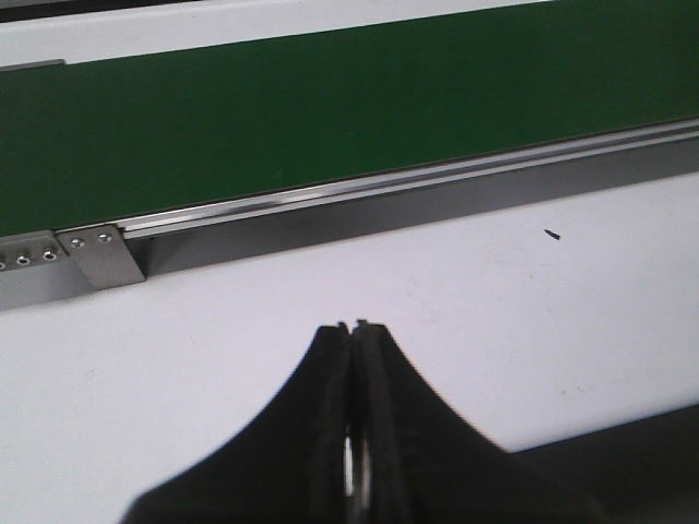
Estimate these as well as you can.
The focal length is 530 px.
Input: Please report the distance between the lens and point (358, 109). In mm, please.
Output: Around 381 mm
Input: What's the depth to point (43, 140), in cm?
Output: Around 35.7 cm
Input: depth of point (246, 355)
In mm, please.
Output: Around 351 mm
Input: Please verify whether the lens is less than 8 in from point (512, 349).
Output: No
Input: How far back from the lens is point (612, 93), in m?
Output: Around 0.395 m
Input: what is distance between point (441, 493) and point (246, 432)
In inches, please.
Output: Around 1.2 in
